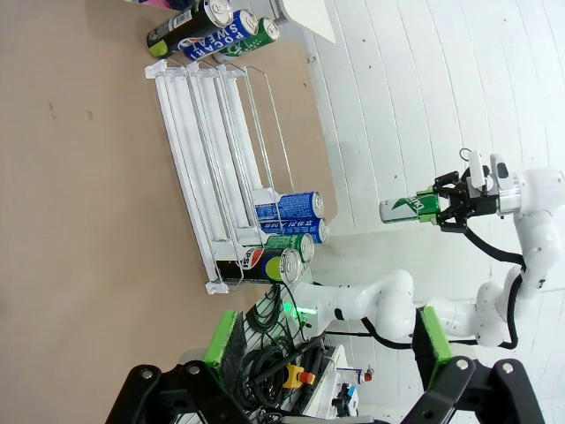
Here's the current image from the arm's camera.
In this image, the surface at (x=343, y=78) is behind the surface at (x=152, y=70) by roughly 138.3 centimeters.
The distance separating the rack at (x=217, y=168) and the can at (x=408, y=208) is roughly 39.1 centimeters.
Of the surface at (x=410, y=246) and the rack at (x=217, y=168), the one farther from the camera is the surface at (x=410, y=246).
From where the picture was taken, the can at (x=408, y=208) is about 63.2 centimeters away.
